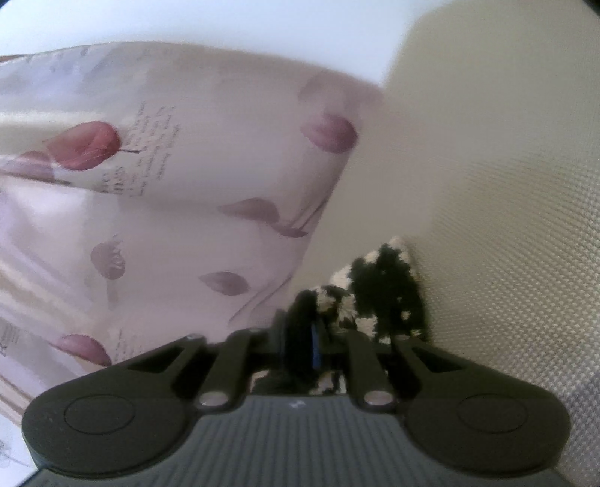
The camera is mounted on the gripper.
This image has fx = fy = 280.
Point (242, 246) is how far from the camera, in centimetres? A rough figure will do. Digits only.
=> 41
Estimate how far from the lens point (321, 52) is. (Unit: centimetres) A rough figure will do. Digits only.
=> 28
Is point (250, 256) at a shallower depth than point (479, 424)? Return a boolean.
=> false
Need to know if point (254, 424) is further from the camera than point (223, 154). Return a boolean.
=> false
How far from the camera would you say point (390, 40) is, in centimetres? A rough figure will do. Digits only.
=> 28
